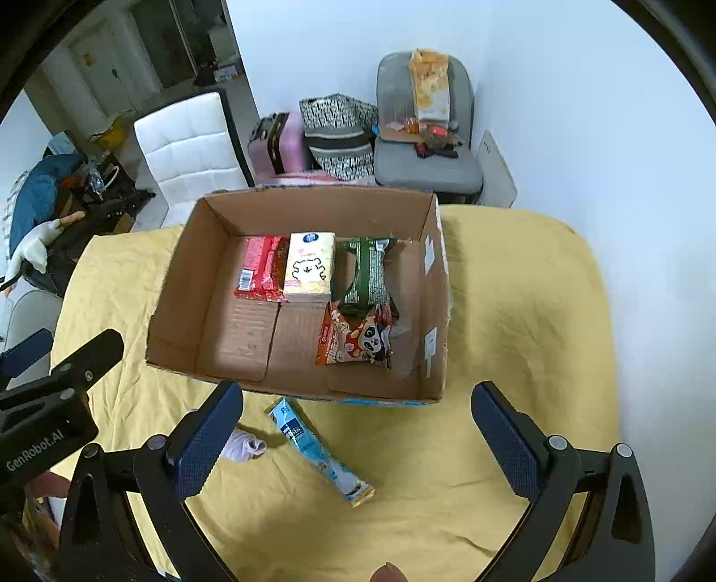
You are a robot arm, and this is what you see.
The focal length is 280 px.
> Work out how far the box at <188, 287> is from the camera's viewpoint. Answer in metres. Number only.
0.333
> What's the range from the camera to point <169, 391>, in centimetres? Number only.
33.3
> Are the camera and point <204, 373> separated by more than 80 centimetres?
No
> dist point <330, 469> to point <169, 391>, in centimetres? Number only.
26.4
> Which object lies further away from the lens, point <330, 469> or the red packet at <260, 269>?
red packet at <260, 269>
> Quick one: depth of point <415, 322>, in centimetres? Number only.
35.9
